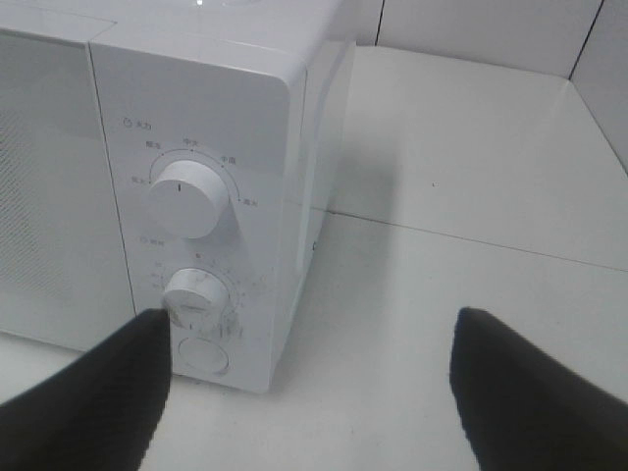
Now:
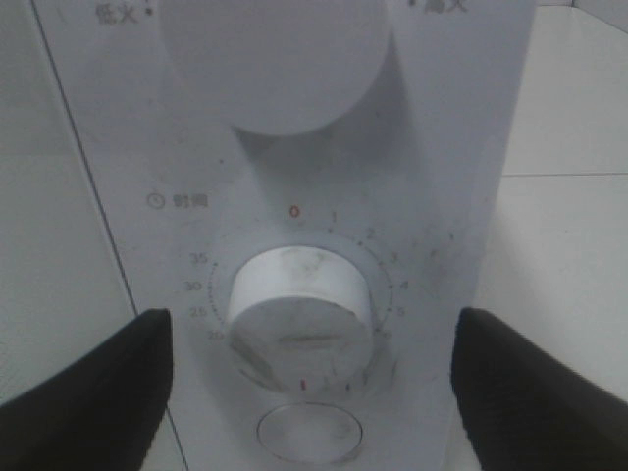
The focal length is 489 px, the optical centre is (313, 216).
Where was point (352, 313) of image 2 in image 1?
[210, 302]
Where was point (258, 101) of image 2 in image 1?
[176, 224]
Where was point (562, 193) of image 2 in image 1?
[446, 250]
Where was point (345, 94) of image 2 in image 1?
[204, 229]
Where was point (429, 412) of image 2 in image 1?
[259, 356]
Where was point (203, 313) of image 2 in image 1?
[157, 287]
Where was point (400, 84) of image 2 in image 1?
[236, 222]
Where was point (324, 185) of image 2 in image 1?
[208, 249]
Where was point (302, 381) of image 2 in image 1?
[191, 325]
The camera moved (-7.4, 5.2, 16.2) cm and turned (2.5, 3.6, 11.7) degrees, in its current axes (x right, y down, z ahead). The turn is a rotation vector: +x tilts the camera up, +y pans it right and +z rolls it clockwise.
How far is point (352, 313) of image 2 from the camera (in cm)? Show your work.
In image 1: (210, 302)
Lens distortion: small
Without the rotation = (210, 302) rotated by (-2.5, -3.6, -11.7) degrees = (199, 348)
Disparity in x = 199 − 352 = -153 px
Pixels from centre = 199 − 313 = -114 px
Depth = (focal length × move right − pixels from centre × move ahead) / disparity = (489 × (-7.4) − (-114) × 16.2) / (-153) = (-3618.6 − (-1846.8)) / (-153) = -1771.8 / (-153) = 11.6 cm
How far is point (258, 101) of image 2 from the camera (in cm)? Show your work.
In image 1: (176, 224)
Lens distortion: small
Without the rotation = (176, 224) rotated by (-2.5, -3.6, -11.7) degrees = (149, 277)
Disparity in y = 277 − 101 = 176 px
Pixels from centre = 277 − 216 = 61 px
Depth = (focal length × move down − pixels from centre × move ahead) / disparity = (489 × 5.2 − 61 × 16.2) / 176 = (2542.8 − 988.2) / 176 = 1554.6 / 176 = 8.8 cm
